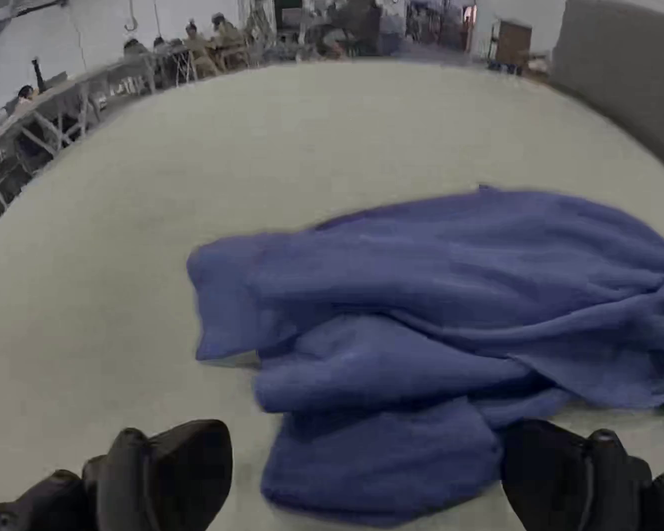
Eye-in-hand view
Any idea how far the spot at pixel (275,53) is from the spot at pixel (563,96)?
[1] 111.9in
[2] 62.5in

1

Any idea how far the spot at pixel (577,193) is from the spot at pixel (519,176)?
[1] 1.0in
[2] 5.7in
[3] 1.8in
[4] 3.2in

4

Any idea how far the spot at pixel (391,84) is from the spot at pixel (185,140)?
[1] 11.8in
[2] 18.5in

2

